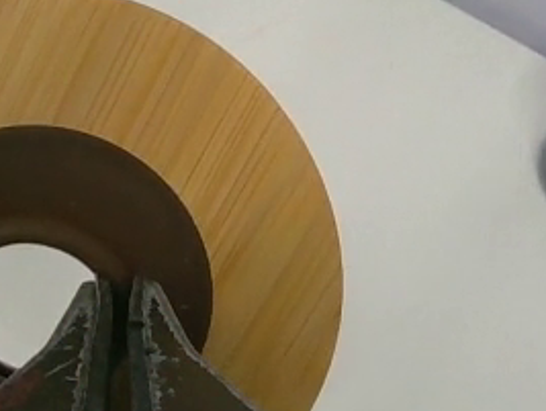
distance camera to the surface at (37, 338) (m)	0.451
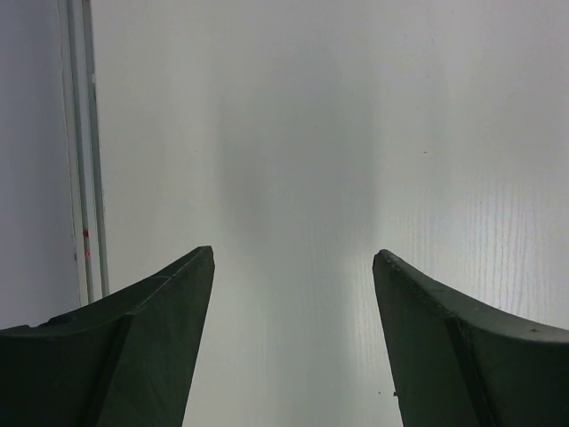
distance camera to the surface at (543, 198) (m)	0.281
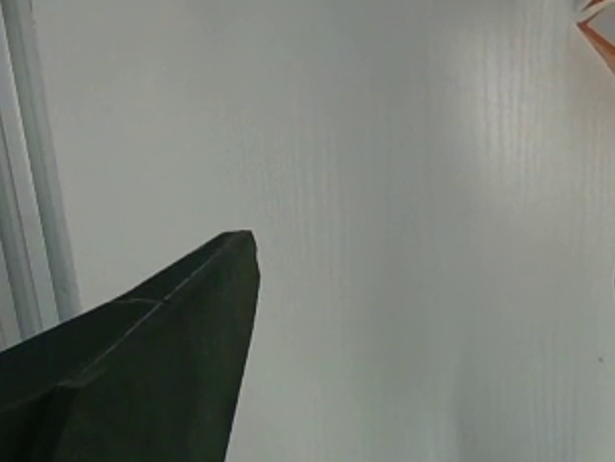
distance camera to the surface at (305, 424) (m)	0.414
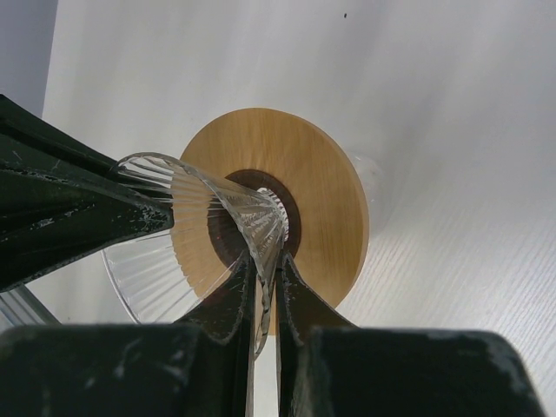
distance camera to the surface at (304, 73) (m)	0.300
